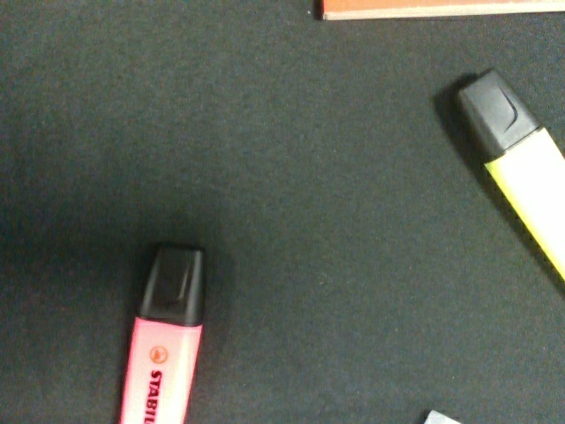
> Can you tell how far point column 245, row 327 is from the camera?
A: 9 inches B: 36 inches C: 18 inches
A
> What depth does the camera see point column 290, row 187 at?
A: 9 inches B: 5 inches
A
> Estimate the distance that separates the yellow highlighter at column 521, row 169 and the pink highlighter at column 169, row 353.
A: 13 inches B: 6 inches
B
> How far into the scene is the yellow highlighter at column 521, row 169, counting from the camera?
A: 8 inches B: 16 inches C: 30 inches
A
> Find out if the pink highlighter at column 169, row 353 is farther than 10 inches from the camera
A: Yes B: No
B
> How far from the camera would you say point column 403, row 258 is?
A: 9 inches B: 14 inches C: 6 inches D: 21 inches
A
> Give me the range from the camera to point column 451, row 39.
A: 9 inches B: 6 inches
A
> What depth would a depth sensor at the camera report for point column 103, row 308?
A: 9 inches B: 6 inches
A
